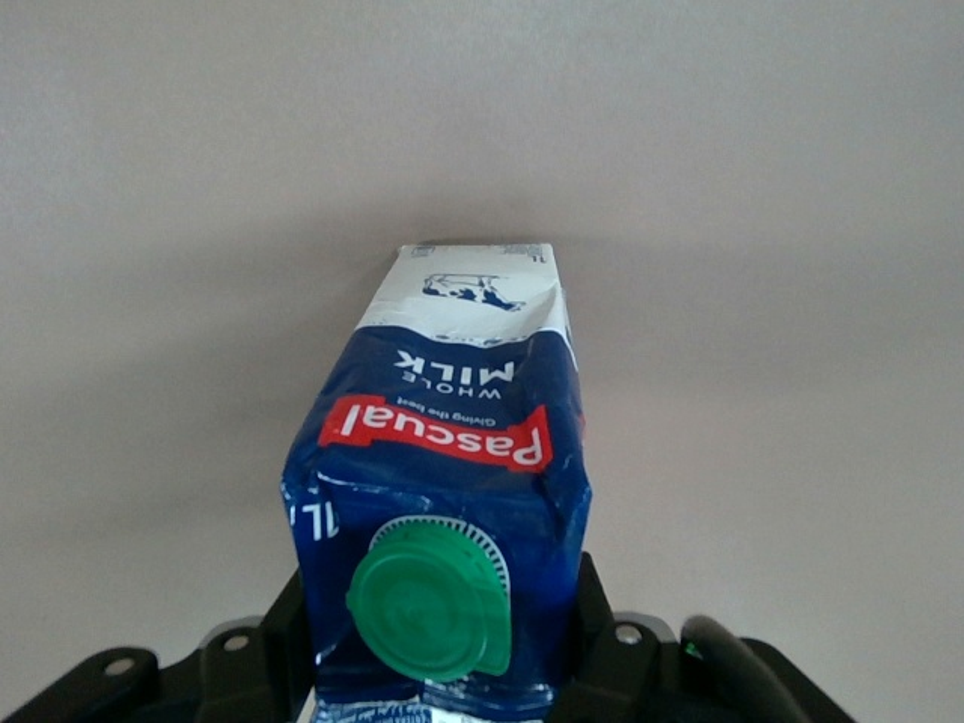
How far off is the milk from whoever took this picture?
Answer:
0.110 m
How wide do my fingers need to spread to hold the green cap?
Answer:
0.031 m
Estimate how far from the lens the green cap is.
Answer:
0.111 m
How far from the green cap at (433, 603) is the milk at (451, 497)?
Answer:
0.021 m
